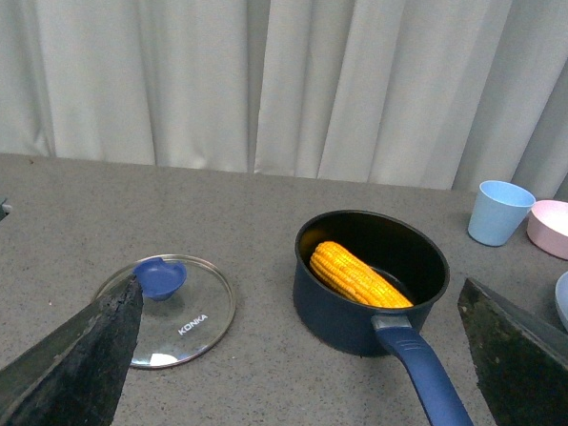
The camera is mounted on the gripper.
pre-approach TCP alignment for the lid at (181, 325) ... left 10.2 centimeters, down 25.1 centimeters
fingertips to the pot at (393, 247) along approach axis ... 32.9 centimeters
the corn at (334, 265) lateral offset relative to the gripper ... right 7.4 centimeters
the pot at (393, 247) offset from gripper (L/R) ... right 15.9 centimeters
